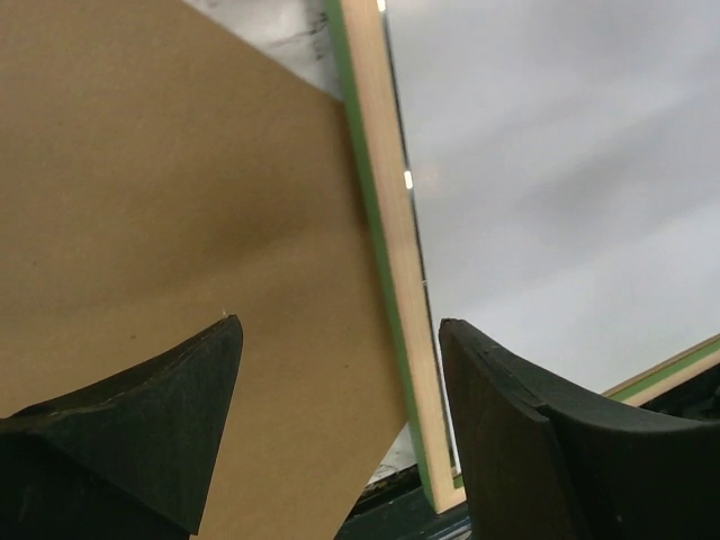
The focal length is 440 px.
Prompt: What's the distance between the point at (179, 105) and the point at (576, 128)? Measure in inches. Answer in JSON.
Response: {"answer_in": 8.1}

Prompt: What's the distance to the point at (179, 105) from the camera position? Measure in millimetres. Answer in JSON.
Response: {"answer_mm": 174}

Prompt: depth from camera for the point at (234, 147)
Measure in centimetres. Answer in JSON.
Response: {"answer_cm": 18.7}

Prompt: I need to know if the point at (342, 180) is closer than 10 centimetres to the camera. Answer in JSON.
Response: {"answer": false}

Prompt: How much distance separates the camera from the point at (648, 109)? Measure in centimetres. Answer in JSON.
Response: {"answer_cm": 25.8}

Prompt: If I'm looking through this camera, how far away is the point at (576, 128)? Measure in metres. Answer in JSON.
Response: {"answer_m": 0.245}

